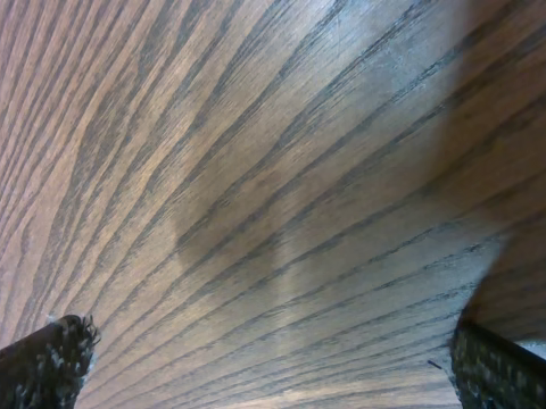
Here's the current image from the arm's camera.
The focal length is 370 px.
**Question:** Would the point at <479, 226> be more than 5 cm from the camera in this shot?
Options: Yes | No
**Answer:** Yes

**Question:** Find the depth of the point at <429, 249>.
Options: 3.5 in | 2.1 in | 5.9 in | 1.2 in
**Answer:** 3.5 in

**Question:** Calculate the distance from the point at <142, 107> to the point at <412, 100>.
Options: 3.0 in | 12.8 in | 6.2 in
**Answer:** 3.0 in

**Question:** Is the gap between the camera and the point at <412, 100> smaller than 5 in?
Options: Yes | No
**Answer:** Yes

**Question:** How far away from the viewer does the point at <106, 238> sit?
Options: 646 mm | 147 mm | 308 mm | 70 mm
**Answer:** 147 mm

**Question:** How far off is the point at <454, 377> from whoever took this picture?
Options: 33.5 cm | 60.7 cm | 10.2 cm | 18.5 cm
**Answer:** 10.2 cm

